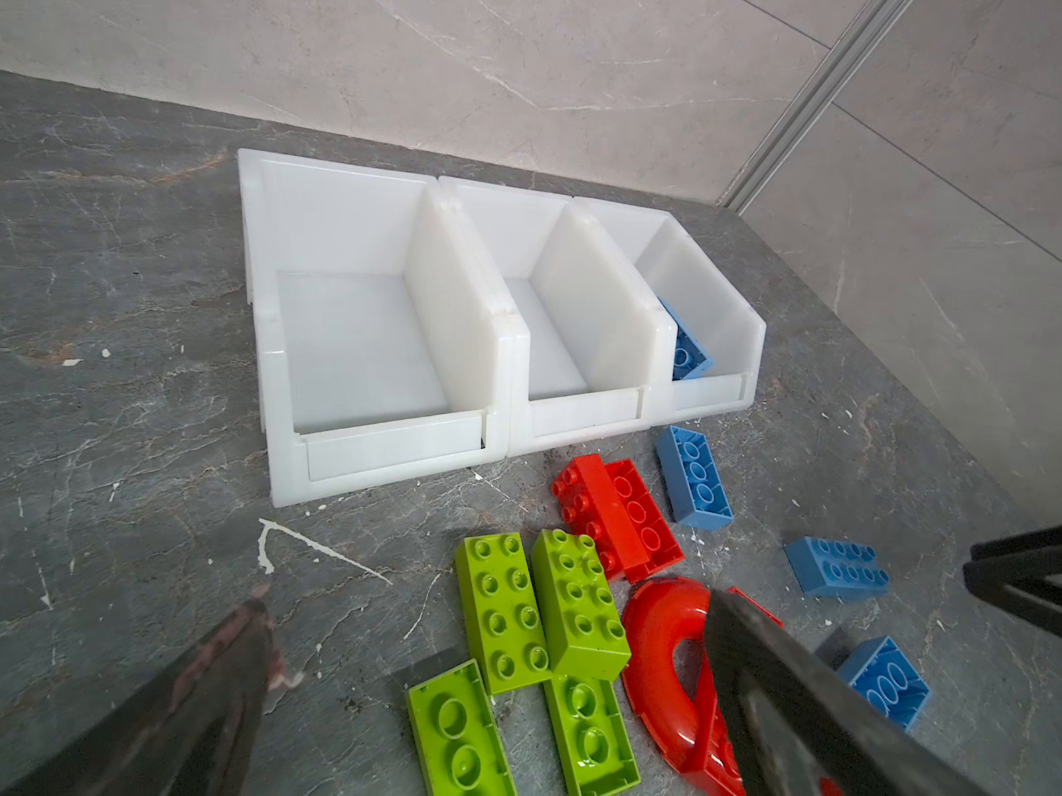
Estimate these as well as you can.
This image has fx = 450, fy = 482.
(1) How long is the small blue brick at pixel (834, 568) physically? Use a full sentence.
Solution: End to end, the small blue brick at pixel (834, 568) spans about 0.072 m.
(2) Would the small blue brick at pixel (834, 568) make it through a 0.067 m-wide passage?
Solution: Yes.
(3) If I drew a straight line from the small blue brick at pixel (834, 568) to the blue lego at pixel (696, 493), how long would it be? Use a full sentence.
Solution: The distance separating the small blue brick at pixel (834, 568) and the blue lego at pixel (696, 493) is roughly 0.113 m.
